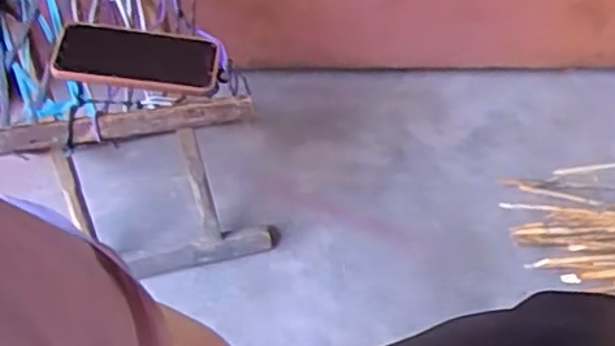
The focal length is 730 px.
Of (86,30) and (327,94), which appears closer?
(86,30)

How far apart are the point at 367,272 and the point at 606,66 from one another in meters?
0.520

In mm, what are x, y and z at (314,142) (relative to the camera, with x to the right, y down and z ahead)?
(10, -46, 1092)

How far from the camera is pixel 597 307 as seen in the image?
45.5 cm

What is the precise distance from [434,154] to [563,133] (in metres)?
0.199

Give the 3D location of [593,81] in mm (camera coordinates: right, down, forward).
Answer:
(454, -145, 1152)

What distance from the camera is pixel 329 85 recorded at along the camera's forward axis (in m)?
1.141

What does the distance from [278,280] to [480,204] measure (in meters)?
0.301

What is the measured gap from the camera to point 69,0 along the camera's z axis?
820 millimetres

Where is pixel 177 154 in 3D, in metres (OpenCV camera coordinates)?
(-0.195, -0.028, 1.092)

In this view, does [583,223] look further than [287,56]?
No

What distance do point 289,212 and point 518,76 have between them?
42.4 cm

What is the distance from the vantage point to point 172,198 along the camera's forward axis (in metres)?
1.047

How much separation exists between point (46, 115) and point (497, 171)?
2.078 feet

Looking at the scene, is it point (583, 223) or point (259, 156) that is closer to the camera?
point (583, 223)

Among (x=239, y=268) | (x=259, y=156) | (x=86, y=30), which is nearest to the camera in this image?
(x=86, y=30)

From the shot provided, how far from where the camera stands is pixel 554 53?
111.2 centimetres

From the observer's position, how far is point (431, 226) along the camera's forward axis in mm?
1002

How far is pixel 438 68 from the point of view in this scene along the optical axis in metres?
1.135

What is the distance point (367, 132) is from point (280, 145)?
5.20 inches

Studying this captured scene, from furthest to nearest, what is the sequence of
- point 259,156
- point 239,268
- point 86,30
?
point 259,156 > point 239,268 > point 86,30

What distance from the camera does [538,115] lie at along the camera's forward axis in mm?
1105

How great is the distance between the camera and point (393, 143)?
42.50 inches
